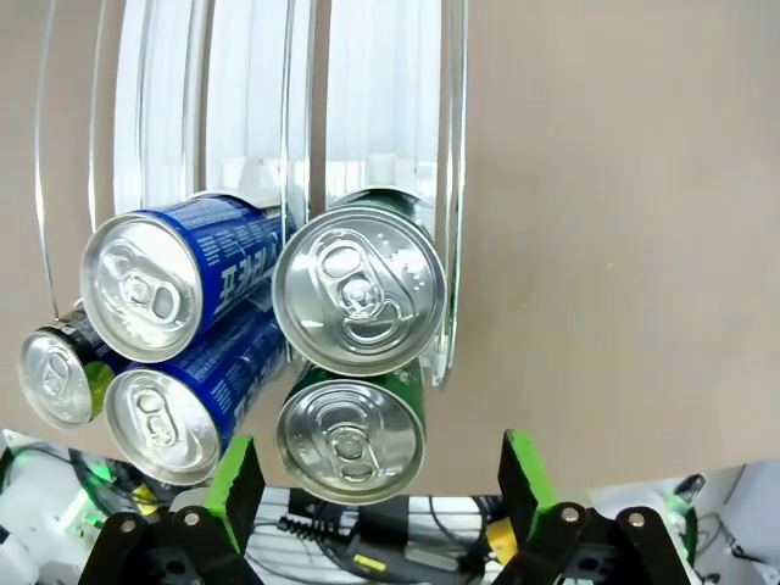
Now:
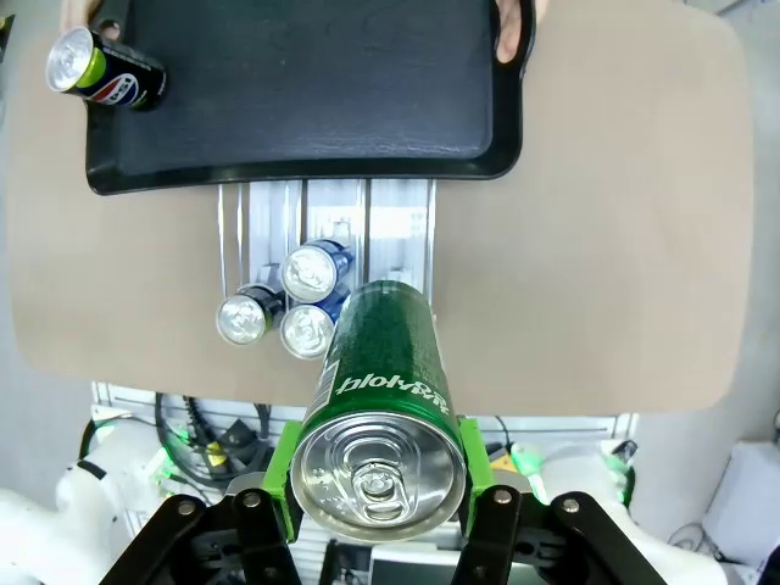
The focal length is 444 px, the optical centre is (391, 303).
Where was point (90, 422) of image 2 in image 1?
[7, 449]
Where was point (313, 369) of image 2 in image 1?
hidden
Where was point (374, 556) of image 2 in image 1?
out of view
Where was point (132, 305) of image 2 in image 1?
out of view
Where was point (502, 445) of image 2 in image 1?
hidden
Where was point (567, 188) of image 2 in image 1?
[682, 107]
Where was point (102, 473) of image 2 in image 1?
[5, 534]
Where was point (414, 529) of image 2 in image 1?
moved
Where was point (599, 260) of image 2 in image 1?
[725, 235]
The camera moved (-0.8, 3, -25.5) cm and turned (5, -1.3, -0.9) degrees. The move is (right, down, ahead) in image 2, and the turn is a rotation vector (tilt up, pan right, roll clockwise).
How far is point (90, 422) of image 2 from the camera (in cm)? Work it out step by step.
Match in image 1: (7, 449)
Lens distortion: too large to triangulate
Depth by eye ≈ 74.4 cm
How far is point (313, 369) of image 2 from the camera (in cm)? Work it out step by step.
Match in image 1: hidden, so can't triangulate
Depth by eye ≈ 55.6 cm
